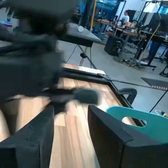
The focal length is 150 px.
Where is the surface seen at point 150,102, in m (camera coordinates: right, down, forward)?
(1.077, 0.315, 2.715)

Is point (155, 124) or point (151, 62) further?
point (151, 62)

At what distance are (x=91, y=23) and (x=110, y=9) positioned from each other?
4154 mm

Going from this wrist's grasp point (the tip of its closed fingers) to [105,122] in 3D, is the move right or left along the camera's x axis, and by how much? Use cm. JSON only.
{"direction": "right", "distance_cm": 1.9}

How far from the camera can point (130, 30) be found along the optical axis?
4.412 meters

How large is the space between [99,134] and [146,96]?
9.990ft

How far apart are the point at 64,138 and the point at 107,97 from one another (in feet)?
1.059

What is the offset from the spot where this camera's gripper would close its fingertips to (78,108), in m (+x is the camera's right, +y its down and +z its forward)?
(-0.012, 0.065, 0.409)

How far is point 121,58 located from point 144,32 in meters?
0.828

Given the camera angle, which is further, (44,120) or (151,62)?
(151,62)

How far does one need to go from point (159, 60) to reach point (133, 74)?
7.054 feet

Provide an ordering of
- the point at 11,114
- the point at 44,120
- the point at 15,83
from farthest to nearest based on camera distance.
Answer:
the point at 11,114, the point at 15,83, the point at 44,120

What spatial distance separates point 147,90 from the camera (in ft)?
10.462

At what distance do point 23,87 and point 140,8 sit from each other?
5229 millimetres

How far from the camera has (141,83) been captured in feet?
11.189

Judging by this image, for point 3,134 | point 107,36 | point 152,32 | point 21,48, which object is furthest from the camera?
point 107,36

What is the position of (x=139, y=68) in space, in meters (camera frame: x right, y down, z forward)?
(1.485, -0.413, 4.403)

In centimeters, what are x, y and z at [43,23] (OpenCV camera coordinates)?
(-4.1, -6.0, 14.5)

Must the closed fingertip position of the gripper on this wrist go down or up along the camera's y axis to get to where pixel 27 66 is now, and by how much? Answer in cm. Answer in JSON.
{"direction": "up", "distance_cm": 3.5}

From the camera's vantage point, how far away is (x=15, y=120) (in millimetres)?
201

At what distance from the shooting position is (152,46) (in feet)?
14.417

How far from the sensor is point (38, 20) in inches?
5.45

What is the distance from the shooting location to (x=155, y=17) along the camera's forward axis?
155.10 inches

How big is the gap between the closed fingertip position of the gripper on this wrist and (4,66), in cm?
7.7

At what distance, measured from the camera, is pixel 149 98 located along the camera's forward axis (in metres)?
2.891

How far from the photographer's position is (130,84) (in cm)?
312.8
